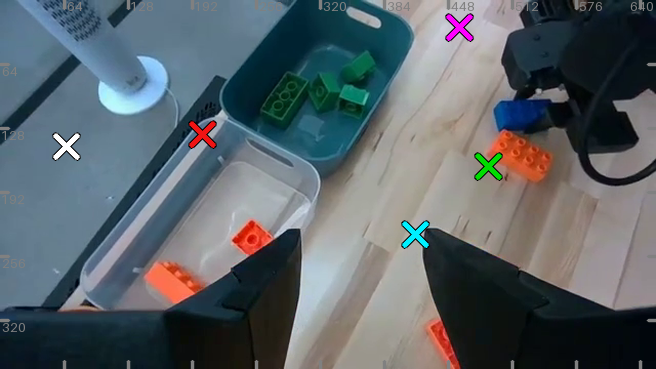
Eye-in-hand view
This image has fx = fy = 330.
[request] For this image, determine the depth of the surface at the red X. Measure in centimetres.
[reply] 36.2 centimeters.
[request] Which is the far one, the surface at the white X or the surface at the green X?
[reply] The surface at the white X.
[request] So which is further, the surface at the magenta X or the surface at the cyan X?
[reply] The surface at the magenta X.
